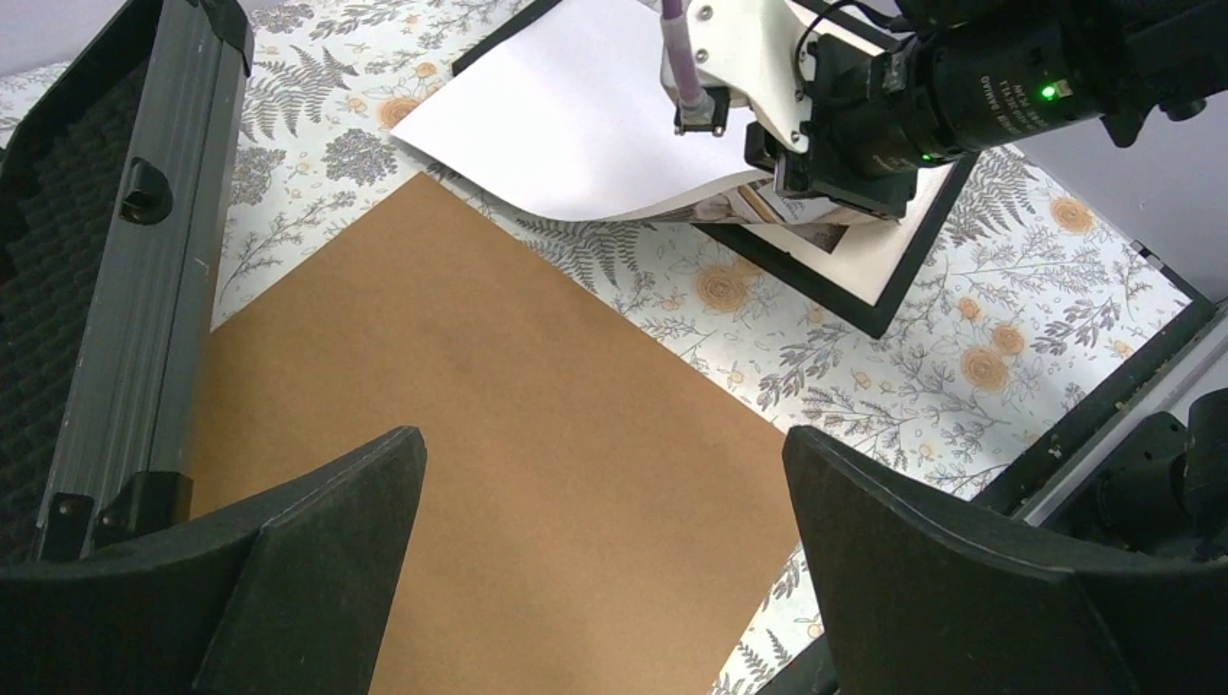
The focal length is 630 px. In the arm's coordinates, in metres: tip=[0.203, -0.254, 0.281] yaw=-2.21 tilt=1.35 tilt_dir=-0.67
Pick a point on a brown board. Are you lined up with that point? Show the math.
Brown board: at (603, 542)
Where the gripper would land if lowered straight down: (555, 581)
Gap right in the picture: about 0.029 m
Gap up in the picture: about 0.024 m
Picture right, in the arm's axes = (cos(yaw), sin(yaw)) = (cos(-2.21), sin(-2.21)) = (-0.597, -0.803)
Picture up, in the arm's axes = (-sin(yaw), cos(yaw)) = (0.803, -0.597)
Move = gap right * picture right + gap up * picture up = 0.029 * (-0.597, -0.803) + 0.024 * (0.803, -0.597) = (0.002, -0.038) m
Target = tip + move = (0.203, -0.254) + (0.002, -0.038) = (0.205, -0.292) m
Length of the move = sqrt(0.002^2 + (-0.038)^2) = 0.038 m
Lined up (within 0.02 m)? 0.038 >= 0.02, so no
